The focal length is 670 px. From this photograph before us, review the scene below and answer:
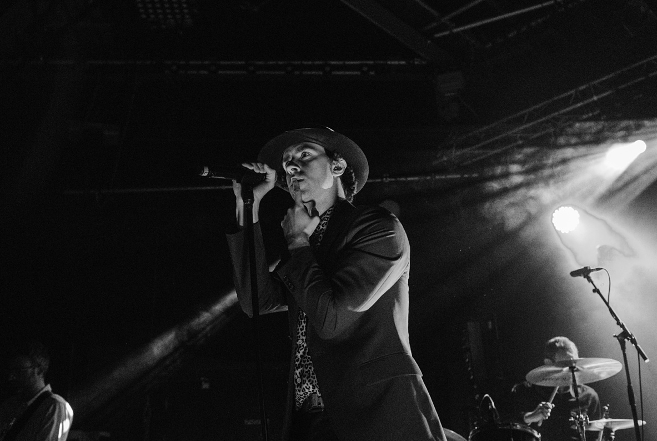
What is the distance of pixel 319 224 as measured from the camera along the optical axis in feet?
7.96

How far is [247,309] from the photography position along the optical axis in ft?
7.52

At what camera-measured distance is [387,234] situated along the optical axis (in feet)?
6.98

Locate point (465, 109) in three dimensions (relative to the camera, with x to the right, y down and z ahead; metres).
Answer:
(1.49, -1.21, 7.32)

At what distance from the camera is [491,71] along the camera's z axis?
22.3 feet

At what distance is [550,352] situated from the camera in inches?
247

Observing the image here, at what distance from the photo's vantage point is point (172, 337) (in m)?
7.92

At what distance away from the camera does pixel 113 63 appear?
675cm

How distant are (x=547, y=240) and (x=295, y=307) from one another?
6527 millimetres

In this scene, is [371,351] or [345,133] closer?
[371,351]

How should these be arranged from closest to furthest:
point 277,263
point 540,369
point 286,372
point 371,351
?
point 371,351
point 277,263
point 540,369
point 286,372

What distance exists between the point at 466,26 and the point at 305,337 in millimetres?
4993

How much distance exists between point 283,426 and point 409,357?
46 centimetres

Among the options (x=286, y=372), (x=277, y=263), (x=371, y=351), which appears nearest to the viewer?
(x=371, y=351)

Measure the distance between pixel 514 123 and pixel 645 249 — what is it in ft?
6.98

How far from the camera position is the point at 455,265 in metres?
8.52

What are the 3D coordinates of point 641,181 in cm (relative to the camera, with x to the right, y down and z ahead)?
(356, -44, 765)

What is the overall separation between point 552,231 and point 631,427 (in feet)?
7.73

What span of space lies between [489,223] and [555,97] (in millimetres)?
2167

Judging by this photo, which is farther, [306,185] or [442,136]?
[442,136]

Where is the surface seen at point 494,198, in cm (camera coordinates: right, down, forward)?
(203, -27, 825)

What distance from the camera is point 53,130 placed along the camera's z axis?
7.07 metres

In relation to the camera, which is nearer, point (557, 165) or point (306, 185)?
point (306, 185)
